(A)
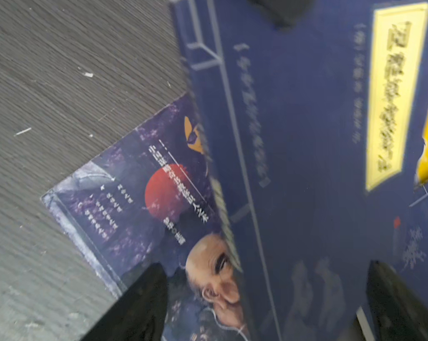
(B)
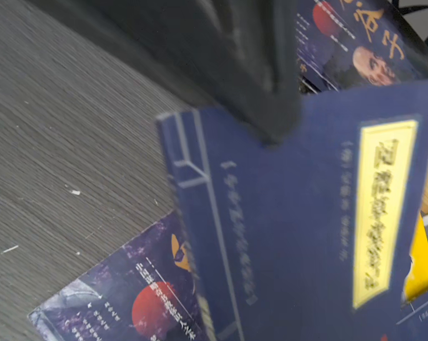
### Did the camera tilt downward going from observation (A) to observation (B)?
no

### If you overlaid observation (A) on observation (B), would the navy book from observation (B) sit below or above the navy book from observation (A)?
below

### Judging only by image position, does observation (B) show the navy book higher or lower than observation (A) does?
lower

